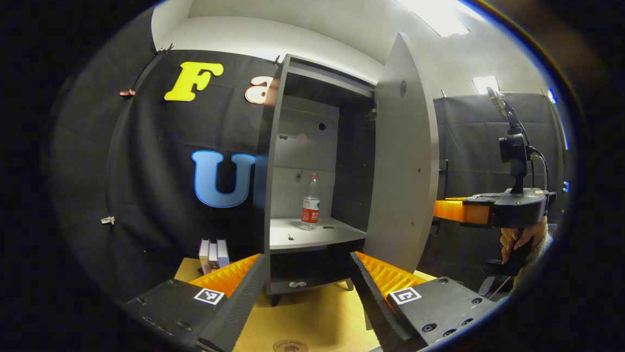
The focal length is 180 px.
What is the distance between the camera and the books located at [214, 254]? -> Maybe 44.3 cm.
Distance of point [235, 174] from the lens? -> Roughly 79.8 cm.
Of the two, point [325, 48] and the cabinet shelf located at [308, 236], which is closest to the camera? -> the cabinet shelf located at [308, 236]
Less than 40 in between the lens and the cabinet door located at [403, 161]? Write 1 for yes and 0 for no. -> 1
